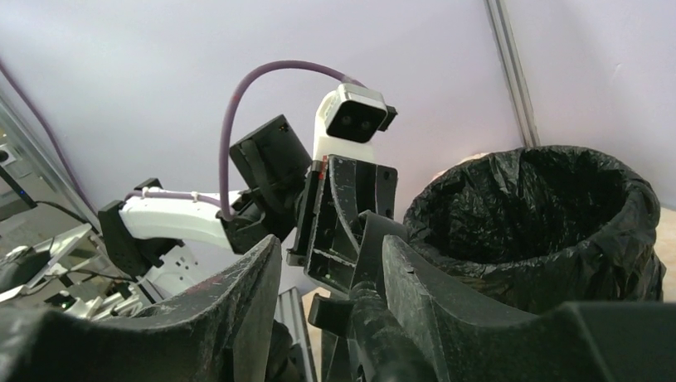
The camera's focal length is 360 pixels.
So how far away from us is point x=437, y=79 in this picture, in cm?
85.3 cm or so.
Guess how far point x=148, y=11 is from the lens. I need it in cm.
Point x=148, y=11 sits about 69.1 cm away.
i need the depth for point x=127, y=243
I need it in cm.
Approximately 51.0 cm.
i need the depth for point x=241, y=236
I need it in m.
It's roughly 0.410 m from the lens.
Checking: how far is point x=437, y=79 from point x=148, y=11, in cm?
About 63.0 cm, straight-line.
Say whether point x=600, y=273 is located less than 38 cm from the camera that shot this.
Yes.
